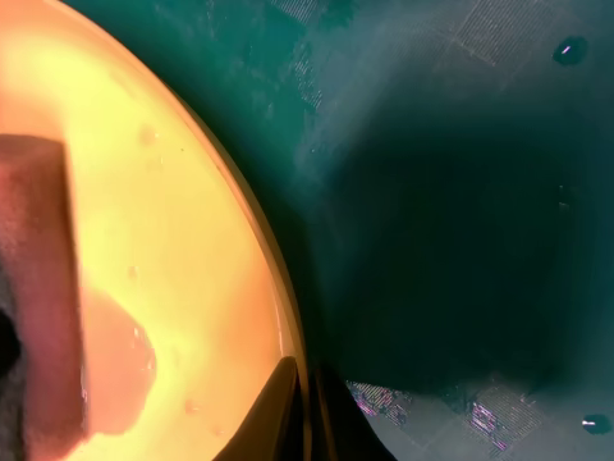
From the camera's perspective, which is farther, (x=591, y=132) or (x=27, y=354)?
(x=27, y=354)

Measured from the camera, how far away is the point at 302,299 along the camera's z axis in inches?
3.96

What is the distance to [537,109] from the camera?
3.04 inches

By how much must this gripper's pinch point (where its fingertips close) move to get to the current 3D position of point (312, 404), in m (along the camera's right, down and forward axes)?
(0.002, 0.002, -0.007)

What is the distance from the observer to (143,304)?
0.375 feet

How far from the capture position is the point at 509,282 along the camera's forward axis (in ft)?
0.280

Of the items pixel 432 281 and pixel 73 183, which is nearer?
pixel 432 281

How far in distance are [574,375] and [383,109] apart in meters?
0.068

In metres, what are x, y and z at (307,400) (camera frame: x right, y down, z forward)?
(0.000, 0.036, 0.089)

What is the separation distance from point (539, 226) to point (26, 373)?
0.445ft

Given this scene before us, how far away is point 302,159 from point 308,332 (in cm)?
4.2

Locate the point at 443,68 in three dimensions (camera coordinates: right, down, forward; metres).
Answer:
(0.027, -0.032, 0.081)

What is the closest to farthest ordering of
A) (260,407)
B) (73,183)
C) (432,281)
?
(260,407)
(432,281)
(73,183)

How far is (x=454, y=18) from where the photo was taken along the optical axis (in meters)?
0.078

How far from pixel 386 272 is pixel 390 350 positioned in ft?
0.062

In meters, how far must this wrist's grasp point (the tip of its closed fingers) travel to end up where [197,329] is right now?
0.033

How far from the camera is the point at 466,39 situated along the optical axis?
0.078 metres

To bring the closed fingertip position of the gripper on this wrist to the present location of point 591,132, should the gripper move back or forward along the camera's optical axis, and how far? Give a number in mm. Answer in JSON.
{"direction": "back", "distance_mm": 20}

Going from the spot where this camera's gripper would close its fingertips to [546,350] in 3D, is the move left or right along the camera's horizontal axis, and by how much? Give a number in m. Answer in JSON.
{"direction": "right", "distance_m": 0.051}

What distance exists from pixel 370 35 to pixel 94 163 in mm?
77

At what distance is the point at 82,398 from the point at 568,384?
0.134 meters

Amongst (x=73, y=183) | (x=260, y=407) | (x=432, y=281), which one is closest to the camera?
(x=260, y=407)

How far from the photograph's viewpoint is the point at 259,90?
93 millimetres

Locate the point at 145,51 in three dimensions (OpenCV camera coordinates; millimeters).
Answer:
(-39, -43, 99)

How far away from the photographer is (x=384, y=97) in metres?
0.085

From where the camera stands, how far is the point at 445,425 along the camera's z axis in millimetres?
96

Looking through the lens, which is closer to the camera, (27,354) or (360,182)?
(360,182)
